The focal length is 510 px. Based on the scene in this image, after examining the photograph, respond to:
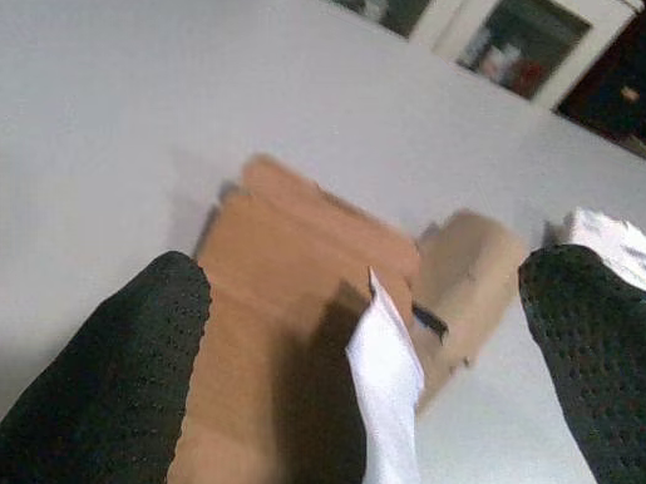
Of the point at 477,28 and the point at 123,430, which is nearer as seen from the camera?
the point at 123,430

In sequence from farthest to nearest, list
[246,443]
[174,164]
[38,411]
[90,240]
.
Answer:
[174,164], [90,240], [246,443], [38,411]

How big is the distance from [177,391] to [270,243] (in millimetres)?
131

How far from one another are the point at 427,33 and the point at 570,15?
321 millimetres

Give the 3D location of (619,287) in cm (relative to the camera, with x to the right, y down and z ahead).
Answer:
(4.6, 0.7, 8.0)

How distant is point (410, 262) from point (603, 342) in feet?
0.596

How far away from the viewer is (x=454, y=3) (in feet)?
3.243

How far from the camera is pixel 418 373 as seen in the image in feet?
0.625

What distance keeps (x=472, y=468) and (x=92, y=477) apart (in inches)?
7.15

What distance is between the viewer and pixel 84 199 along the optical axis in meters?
0.213

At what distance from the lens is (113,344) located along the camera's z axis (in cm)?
7.0

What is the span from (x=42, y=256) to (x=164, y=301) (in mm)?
126

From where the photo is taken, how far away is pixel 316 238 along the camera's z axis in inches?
8.86

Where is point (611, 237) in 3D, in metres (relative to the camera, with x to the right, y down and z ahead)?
(0.219, -0.003, 0.385)

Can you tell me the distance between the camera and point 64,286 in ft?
0.591

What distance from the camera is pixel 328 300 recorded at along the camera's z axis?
208mm

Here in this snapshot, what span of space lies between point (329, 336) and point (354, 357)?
0.029 m

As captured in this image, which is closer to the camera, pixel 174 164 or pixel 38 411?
pixel 38 411

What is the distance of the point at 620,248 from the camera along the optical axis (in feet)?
1.240

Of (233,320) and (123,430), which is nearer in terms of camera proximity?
(123,430)

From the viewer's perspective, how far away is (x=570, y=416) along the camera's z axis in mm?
83

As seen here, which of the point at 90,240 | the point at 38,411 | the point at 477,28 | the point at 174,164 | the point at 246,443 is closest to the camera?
the point at 38,411

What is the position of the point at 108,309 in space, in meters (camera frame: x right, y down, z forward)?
(-0.033, 0.010, 0.079)
